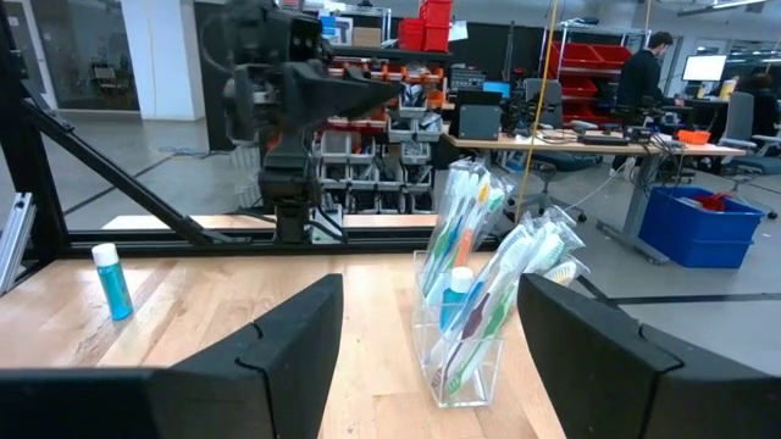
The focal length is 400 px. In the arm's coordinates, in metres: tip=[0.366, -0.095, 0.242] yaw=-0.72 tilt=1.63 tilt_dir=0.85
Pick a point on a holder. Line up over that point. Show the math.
Holder: pixel (467, 392)
Where the gripper would land: below the picture
Offset right in the picture ≈ 0.076 m
Offset up in the picture ≈ 0.217 m
Picture right, in the arm's axes = (cos(yaw), sin(yaw)) = (cos(-0.72), sin(-0.72)) = (0.752, -0.659)
Picture up, in the arm's axes = (-sin(yaw), cos(yaw)) = (0.659, 0.752)
Move = offset right × picture right + offset up × picture up = 0.076 × (0.752, -0.659) + 0.217 × (0.659, 0.752) = (0.200, 0.113) m
Goal = tip + move = (0.366, -0.095) + (0.200, 0.113) = (0.566, 0.018) m
Length of the move = √(0.200² + 0.113²) = 0.230 m
Lined up already (within 0.02 m)? 0.230 ≥ 0.02, so no
